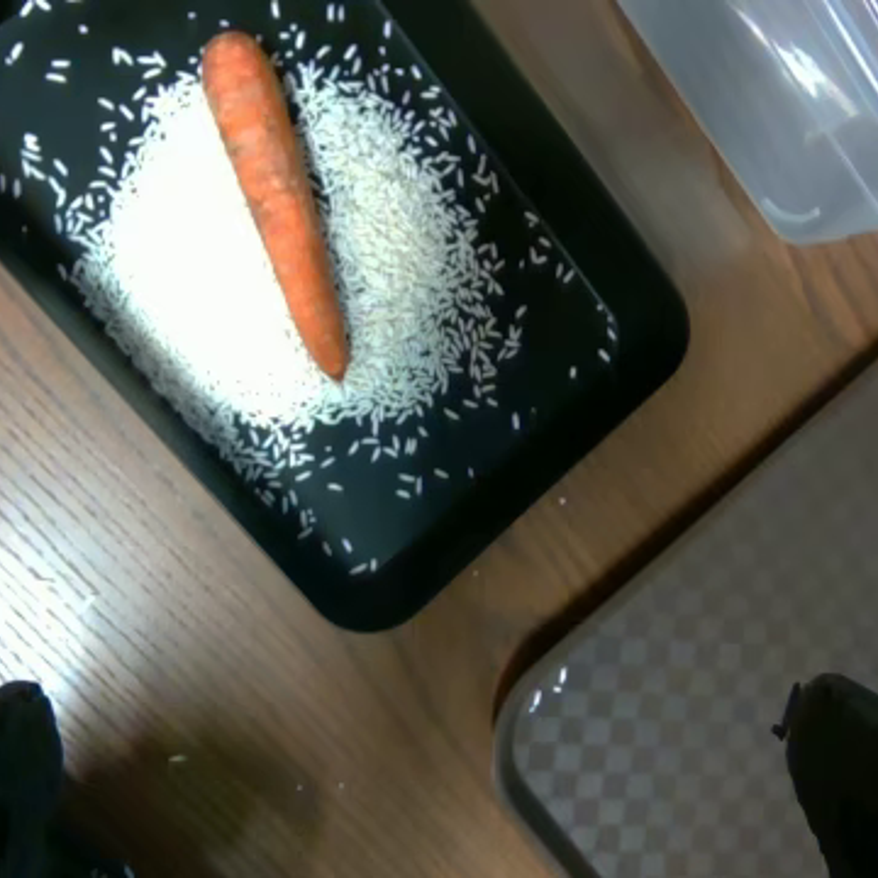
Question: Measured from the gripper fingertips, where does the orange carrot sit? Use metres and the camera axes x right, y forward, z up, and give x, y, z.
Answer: (-0.062, 0.185, 0.160)

